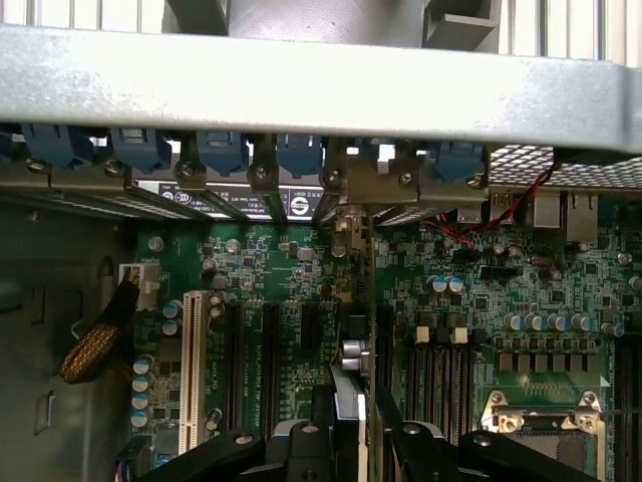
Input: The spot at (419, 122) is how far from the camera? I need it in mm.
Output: 72 mm.
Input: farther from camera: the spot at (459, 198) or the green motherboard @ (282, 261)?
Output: The green motherboard @ (282, 261).
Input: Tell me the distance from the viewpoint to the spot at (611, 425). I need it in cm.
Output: 22.8 cm.
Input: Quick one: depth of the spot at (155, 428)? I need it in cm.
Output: 21.1 cm.
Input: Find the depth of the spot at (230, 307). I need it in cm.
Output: 21.1 cm.
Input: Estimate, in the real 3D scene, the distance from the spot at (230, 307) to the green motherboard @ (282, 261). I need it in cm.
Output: 3.7 cm.
